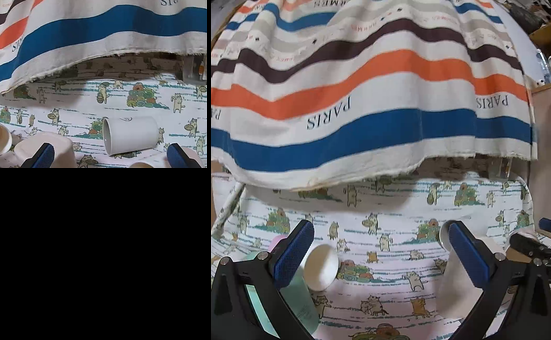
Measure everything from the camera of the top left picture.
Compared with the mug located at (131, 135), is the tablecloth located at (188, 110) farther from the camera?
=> Yes.
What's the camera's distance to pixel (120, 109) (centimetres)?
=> 34.8
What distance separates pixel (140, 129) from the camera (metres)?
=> 0.261
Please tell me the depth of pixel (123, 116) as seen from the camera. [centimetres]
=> 34.7
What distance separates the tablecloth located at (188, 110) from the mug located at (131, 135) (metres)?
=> 0.183
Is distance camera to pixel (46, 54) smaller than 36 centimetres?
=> Yes.
